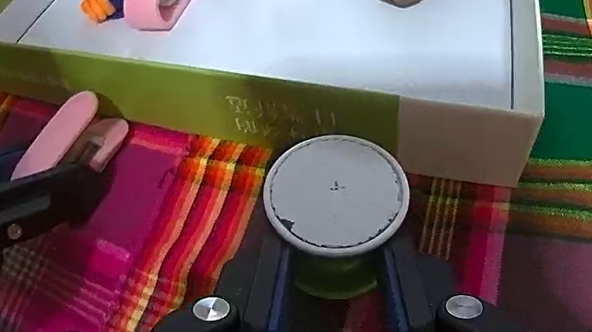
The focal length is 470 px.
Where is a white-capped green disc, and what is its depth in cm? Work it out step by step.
Position in the image: (336, 203)
Opposite edges: (262, 197), (409, 197)
Size in the image = 409 − 262 = 147 px
Actual size ≈ 3.4 cm
Distance = focal length × actual size / size in the image = 470 × 3.4 / 147 = 10.9 cm
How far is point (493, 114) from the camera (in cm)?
11.4
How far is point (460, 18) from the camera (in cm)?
18.7
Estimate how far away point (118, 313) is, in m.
0.120
